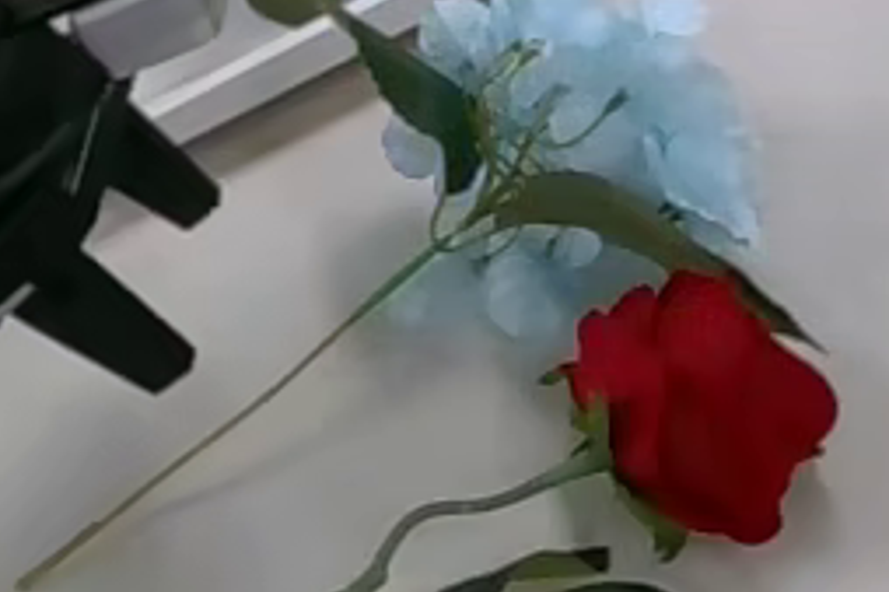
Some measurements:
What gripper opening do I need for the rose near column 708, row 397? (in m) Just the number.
0.073
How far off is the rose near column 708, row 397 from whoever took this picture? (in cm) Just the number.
37.3
